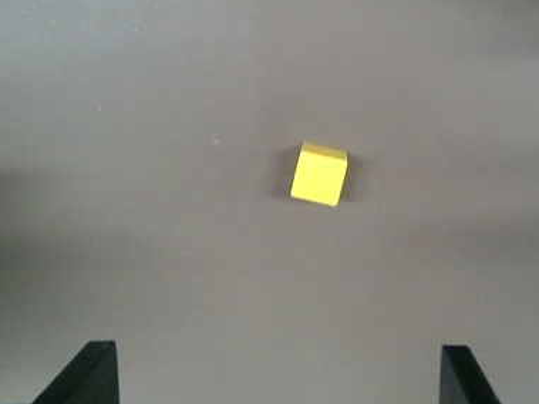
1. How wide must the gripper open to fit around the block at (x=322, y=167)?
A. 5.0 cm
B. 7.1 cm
A
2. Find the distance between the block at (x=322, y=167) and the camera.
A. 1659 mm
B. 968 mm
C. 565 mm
C
